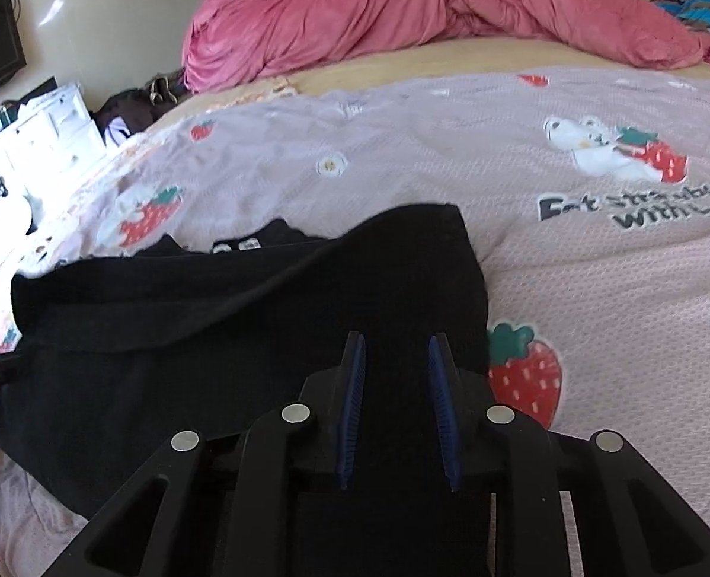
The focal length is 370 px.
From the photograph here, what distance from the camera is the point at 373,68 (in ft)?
2.437

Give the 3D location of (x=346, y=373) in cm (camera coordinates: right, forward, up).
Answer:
(-0.3, 9.6, -2.3)

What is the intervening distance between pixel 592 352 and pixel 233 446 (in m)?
0.170

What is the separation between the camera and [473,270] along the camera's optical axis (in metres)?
0.199

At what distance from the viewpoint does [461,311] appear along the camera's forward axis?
0.600 feet

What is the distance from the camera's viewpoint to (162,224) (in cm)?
38.8

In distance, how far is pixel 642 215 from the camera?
20.2 centimetres

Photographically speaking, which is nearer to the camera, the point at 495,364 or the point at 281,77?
the point at 495,364

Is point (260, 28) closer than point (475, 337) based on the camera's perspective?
No

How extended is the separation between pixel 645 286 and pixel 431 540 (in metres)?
0.182

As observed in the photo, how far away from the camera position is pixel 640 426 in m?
0.121

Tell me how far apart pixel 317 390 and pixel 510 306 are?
0.141 metres

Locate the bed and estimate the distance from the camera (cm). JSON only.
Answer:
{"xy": [665, 292], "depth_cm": 15.8}

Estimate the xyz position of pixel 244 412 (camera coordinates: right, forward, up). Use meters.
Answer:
(-0.059, 0.179, -0.066)

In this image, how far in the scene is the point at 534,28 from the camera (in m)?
0.740

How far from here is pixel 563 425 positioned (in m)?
0.139

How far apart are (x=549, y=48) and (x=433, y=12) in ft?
1.188

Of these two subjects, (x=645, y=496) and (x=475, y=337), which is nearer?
(x=645, y=496)
